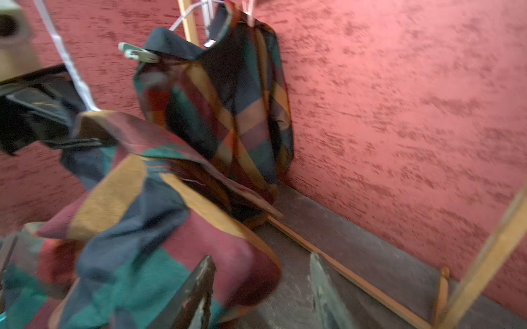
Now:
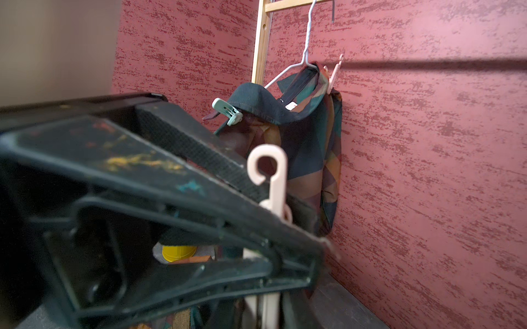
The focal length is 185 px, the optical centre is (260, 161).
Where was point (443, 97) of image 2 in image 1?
out of view
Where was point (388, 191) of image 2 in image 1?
[323, 104]
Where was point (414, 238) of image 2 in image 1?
[346, 137]
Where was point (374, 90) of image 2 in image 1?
[295, 12]
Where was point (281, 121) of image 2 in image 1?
[194, 56]
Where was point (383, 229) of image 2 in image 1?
[325, 139]
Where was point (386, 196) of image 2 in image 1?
[322, 109]
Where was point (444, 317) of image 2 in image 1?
[375, 194]
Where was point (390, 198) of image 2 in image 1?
[325, 109]
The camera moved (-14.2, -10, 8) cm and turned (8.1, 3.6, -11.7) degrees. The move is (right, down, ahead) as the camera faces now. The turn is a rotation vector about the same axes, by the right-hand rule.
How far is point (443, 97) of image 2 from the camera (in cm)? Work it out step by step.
Match in image 1: out of view, so can't triangulate
Depth by eye: about 33.0 cm
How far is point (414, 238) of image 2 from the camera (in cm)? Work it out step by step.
Match in image 1: (346, 137)
Lens distortion: small
Corrected for the turn = (346, 137) rotated by (-8.1, -3.6, 11.7) degrees = (333, 180)
Disparity in x = 333 - 414 = -81 px
Pixels from centre = 333 - 260 = 73 px
Depth = (focal length * move right - pixels from centre * move ahead) / disparity = (185 * (-14.2) - 73 * 8) / (-81) = (-2627 - 584) / (-81) = -3211 / (-81) = 39.6 cm
